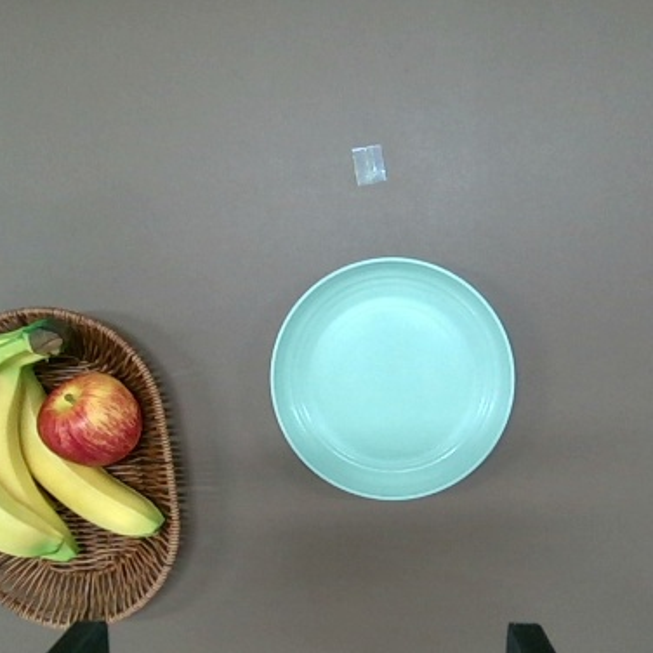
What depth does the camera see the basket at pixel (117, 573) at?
59.0 cm from the camera.

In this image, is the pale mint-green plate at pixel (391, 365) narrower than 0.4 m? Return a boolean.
True

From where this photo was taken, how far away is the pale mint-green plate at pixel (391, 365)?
Estimated at 56.2 cm.

